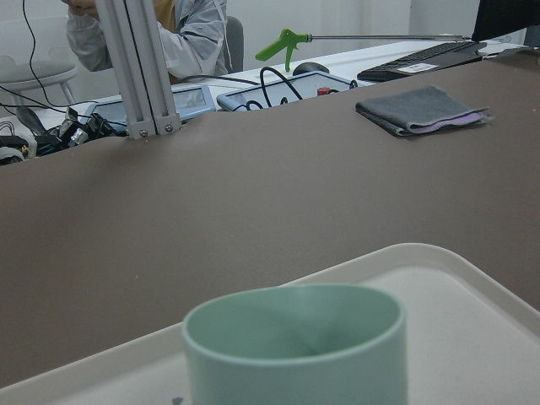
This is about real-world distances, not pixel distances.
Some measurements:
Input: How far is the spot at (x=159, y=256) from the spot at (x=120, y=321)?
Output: Around 6.4 cm.
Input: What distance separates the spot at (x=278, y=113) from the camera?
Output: 55.9 cm, roughly.
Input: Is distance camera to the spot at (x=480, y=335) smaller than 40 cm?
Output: Yes.
